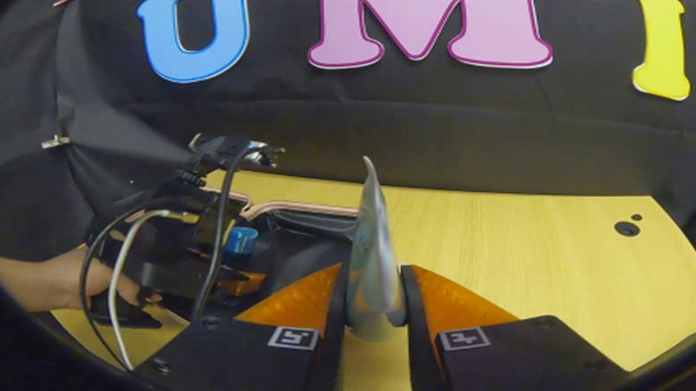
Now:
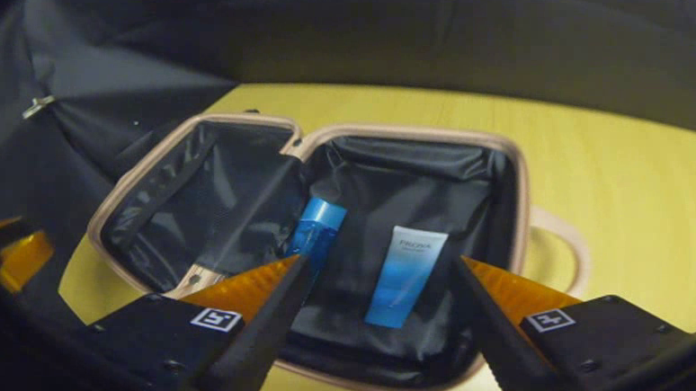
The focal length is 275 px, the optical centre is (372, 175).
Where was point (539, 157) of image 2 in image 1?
[422, 229]
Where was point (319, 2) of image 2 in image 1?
[273, 115]
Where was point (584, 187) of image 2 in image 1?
[462, 247]
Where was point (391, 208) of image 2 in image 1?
[302, 258]
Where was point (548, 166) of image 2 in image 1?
[429, 234]
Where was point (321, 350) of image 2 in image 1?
hidden
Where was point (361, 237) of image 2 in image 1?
[277, 274]
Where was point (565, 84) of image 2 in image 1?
[455, 169]
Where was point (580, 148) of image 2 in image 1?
[467, 219]
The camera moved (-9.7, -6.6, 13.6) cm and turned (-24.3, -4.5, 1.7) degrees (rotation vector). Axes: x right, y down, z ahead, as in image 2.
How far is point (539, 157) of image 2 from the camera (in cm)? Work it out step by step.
Match in image 1: (422, 229)
Lens distortion: too large to triangulate
Depth by eye ≈ 30.5 cm
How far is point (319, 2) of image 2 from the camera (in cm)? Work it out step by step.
Match in image 1: (273, 115)
Lens distortion: too large to triangulate
Depth by eye ≈ 28.1 cm
